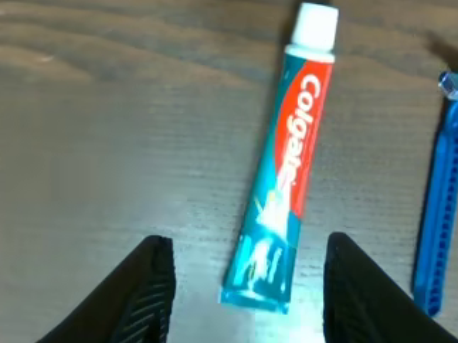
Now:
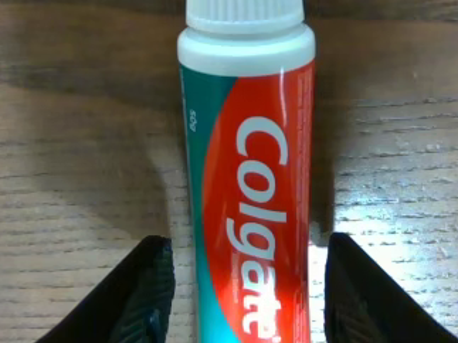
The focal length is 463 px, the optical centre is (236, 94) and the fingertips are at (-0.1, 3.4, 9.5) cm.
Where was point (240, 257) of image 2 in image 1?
[289, 134]
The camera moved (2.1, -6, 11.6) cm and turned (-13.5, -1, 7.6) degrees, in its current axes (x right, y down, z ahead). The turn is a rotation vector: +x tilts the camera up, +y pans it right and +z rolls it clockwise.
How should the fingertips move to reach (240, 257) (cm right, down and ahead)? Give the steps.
Match in image 1: (289, 134)
Lens distortion: small
Without the rotation = (289, 134) rotated by (13.5, 1, -7.6) degrees = (295, 17)
Disparity in y = 17 - 257 = -240 px
Pixels from centre = 17 - 94 = -77 px
Depth = (focal length * move down - pixels from centre * move ahead) / disparity = (463 * (-6) - (-77) * 11.6) / (-240) = (-2778 - (-893.2)) / (-240) = -1884.8 / (-240) = 7.9 cm
Right of the camera = (x - centre x) * depth / focal length = (240 - 236) * 7.9 / 463 = 0.1 cm
Down from the camera = (y - centre y) * depth / focal length = (257 - 94) * 7.9 / 463 = 2.8 cm
From the fingertips = (right, down, depth) - fingertips = (0.1, 2.8, 7.9) - (-0.1, 3.4, 9.5) = (0.2, -0.6, -1.6) cm
If I closed now, would that point be between the fingertips? maybe
